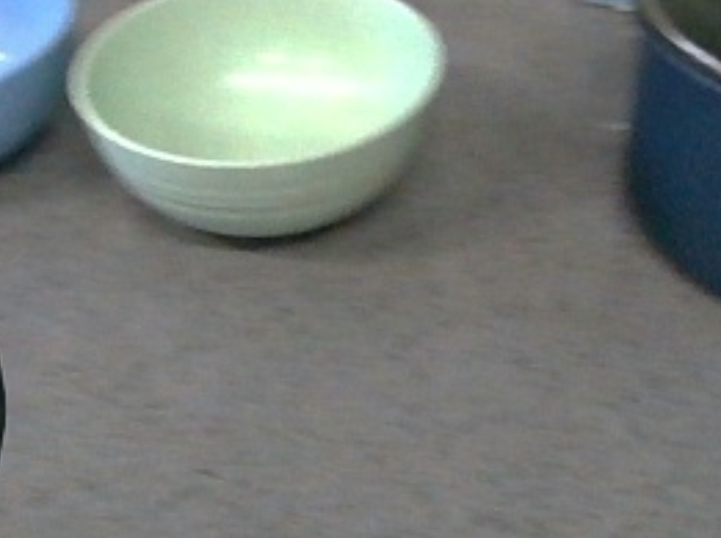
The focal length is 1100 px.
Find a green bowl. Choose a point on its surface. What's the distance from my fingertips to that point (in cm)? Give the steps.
Where the fingertips would meet: pixel (427, 367), depth ≈ 10.0 cm
Green bowl: pixel (250, 106), depth ≈ 45.4 cm
Forward = object depth - fingertip depth = 45.4 - 10.0 = 35.4 cm
Right of the fingertips ≈ -4.5 cm
Down from the fingertips ≈ -2.9 cm
Total distance = sqrt(forward^2 + right^2 + down^2) = sqrt(35.4^2 + (-4.5)^2 + (-2.9)^2) = 35.8 cm
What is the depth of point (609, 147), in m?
0.440
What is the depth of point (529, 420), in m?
0.326
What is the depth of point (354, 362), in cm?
34.9
